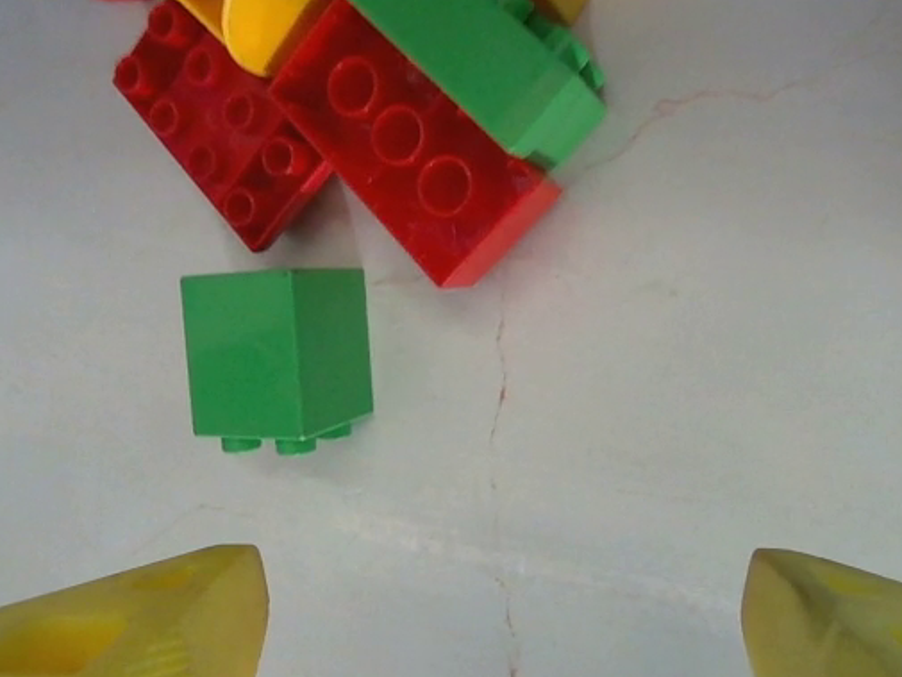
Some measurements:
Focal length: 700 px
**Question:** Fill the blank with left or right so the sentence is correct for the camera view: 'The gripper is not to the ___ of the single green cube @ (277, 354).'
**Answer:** left

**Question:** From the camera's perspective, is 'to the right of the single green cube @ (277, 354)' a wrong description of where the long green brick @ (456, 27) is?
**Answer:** no

